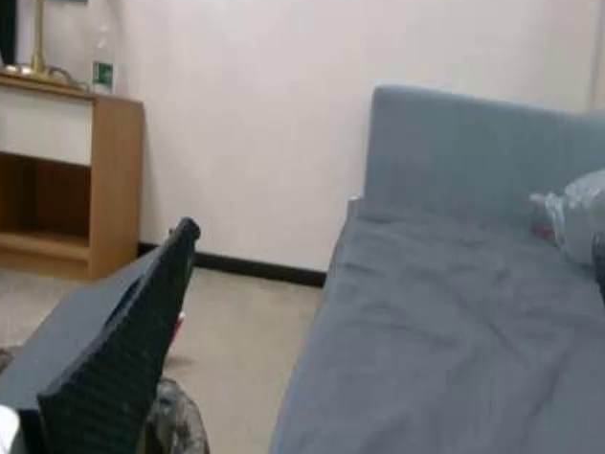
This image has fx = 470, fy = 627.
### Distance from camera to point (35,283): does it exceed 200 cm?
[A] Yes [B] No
B

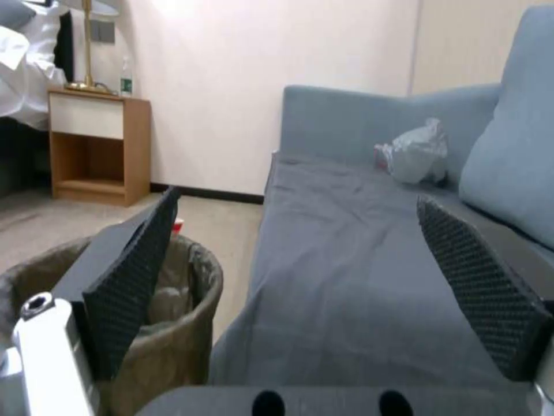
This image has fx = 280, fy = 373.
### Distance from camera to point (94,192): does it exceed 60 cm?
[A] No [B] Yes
B

